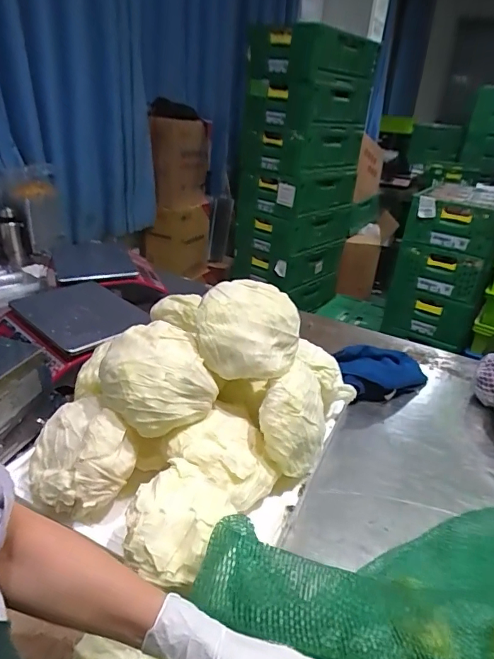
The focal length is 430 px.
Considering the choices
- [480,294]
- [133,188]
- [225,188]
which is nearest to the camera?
[480,294]

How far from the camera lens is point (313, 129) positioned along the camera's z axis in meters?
1.915

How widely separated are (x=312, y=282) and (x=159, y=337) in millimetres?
1938

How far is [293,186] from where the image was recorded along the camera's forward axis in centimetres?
198.8

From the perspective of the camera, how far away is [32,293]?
1.172m

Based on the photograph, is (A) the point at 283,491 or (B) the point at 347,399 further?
(B) the point at 347,399

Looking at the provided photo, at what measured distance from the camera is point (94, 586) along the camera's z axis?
0.388m

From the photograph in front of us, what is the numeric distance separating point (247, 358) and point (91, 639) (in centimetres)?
37.5

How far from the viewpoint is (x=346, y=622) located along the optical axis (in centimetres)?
40.7

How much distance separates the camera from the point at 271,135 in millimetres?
2066

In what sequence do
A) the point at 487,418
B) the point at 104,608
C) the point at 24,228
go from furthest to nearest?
the point at 24,228 → the point at 487,418 → the point at 104,608

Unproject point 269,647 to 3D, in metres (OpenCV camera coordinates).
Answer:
(0.020, 0.291, 0.397)

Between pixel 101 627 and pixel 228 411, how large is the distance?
0.348 metres

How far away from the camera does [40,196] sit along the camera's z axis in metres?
1.548

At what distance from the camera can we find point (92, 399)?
2.130 ft

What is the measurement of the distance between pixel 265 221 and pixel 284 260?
0.225 m

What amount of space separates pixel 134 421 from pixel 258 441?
199 millimetres

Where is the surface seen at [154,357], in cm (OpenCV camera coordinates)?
(-12.9, 3.9, 60.9)

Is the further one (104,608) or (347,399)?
(347,399)

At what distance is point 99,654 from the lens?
1.540ft

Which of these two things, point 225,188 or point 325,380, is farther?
point 225,188

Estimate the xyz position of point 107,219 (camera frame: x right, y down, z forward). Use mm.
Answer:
(-647, -510, 2015)

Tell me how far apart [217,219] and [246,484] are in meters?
2.165
